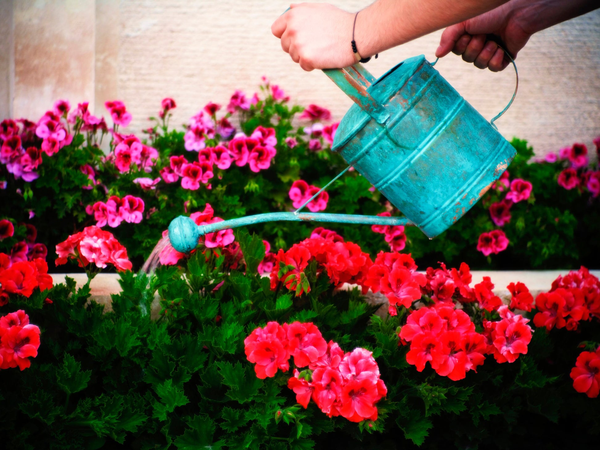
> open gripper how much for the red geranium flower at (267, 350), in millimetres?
Maybe 54 millimetres.
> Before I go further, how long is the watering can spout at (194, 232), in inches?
Roughly 12 inches at its longest.
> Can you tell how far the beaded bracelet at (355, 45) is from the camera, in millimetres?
Depth: 694 millimetres.
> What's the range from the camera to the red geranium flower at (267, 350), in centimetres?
Its depth is about 77 centimetres.
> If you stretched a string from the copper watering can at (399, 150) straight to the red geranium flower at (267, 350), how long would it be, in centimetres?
The distance is about 30 centimetres.
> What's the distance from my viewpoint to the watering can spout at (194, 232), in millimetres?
It's 811 millimetres away.
